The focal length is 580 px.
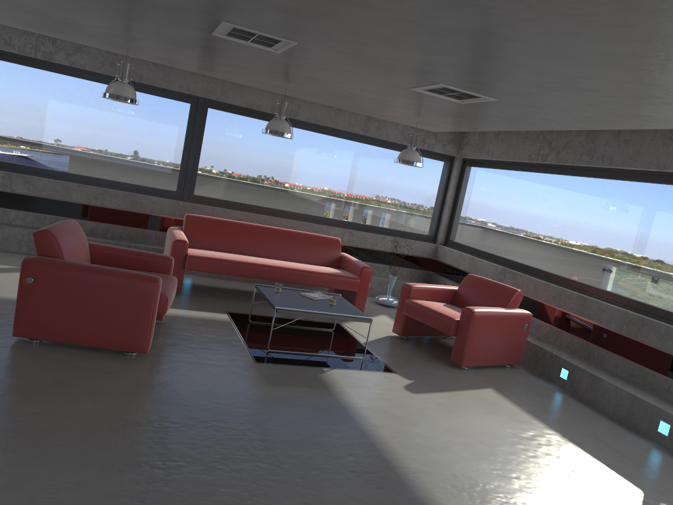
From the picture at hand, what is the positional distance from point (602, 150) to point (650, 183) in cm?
70

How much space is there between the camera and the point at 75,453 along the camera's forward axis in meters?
3.16

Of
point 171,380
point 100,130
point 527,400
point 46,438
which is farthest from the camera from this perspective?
point 100,130

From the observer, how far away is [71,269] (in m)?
4.50

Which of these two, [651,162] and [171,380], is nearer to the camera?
[171,380]

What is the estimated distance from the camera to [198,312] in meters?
6.40

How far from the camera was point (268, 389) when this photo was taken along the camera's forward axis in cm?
459

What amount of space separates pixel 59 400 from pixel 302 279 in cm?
391

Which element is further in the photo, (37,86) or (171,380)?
(37,86)

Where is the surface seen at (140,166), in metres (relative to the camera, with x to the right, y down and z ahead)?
(-2.75, -1.21, 8.19)

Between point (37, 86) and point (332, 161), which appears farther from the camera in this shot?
point (332, 161)

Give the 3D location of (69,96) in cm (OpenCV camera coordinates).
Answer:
(-355, -207, 774)

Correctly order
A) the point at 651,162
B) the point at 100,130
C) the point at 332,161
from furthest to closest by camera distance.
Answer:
the point at 332,161 > the point at 100,130 > the point at 651,162

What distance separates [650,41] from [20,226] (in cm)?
745

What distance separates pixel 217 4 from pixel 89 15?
1.83m

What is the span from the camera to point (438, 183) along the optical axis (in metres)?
9.82

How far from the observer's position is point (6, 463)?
2.94 metres

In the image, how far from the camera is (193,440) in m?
3.55

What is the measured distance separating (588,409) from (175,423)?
4074 mm

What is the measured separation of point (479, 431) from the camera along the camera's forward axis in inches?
181

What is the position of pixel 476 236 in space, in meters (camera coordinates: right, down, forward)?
(2.20, -0.25, 9.18)

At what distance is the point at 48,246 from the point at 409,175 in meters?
6.20

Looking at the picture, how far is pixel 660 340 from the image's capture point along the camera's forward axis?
225 inches
